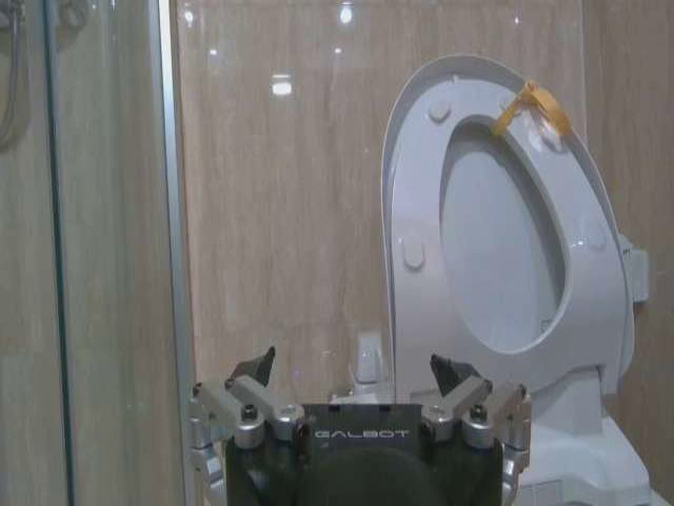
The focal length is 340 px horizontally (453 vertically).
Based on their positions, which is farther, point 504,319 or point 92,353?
point 504,319

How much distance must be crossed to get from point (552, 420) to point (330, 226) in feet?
1.813

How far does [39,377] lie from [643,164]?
144.3 cm

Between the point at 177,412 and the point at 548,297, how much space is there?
0.775m

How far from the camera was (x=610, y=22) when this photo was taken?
2.809ft

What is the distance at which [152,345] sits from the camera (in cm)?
71.1

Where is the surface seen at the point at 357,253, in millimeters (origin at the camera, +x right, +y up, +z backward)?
(49, 7, -877)

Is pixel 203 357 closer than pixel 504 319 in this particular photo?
No

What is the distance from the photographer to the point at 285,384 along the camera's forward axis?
844mm

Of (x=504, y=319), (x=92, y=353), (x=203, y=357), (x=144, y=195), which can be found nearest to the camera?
(x=92, y=353)

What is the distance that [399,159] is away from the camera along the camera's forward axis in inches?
22.45

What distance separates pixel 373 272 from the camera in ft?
2.874

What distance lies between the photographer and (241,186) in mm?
850

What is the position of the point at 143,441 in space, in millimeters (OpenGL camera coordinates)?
(-382, -271, -671)

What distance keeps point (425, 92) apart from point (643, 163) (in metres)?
0.588

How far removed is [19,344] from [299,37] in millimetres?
839

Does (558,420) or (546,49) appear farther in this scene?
(546,49)

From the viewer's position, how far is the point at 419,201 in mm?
553

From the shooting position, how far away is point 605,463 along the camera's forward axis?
1.722ft

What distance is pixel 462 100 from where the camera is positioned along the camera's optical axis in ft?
1.994

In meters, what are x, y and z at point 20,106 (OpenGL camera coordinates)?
(-0.733, 0.260, -0.794)

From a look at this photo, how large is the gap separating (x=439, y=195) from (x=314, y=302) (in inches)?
16.06

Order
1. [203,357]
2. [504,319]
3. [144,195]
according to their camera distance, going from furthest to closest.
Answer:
[203,357] → [144,195] → [504,319]
